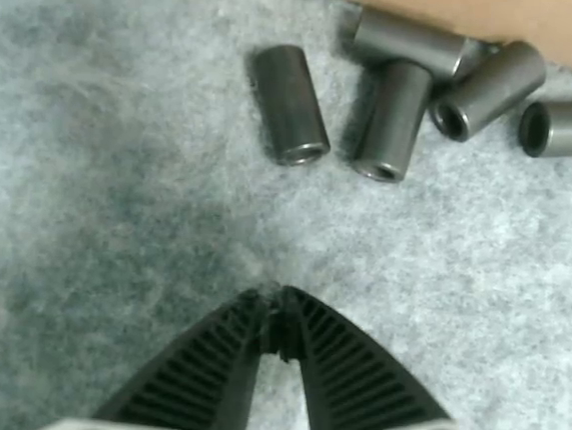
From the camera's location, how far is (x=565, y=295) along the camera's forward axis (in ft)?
0.45

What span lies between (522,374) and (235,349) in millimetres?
90

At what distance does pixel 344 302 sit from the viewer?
13.7 centimetres

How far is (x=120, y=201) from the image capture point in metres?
0.14

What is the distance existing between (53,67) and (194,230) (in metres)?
0.07

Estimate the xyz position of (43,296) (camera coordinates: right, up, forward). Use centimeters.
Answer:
(-7.0, -2.4, 13.6)

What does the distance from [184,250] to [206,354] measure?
0.05 meters

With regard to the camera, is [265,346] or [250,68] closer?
[265,346]

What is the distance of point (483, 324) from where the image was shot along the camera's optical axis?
136 mm

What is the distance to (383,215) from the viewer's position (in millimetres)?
142

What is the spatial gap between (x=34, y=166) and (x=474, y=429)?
15.4cm

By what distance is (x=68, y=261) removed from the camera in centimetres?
13.8

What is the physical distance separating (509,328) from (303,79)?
9.9cm

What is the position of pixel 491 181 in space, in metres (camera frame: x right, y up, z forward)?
(0.068, 0.011, 0.145)

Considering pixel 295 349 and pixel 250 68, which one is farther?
pixel 250 68

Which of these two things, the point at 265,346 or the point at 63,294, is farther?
the point at 63,294

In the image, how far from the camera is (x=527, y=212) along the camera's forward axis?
0.14 m

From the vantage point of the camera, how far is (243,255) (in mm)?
139

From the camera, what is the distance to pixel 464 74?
15.1cm

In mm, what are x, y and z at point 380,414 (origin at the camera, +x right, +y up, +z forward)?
(17, -36, 82)

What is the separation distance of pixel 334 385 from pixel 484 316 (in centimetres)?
6.9
